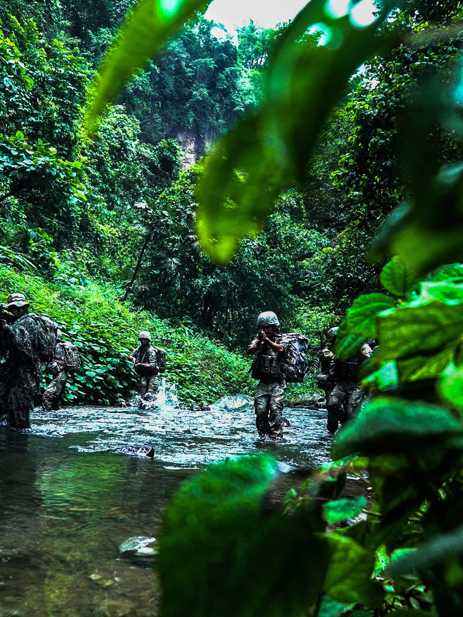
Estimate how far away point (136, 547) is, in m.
2.752
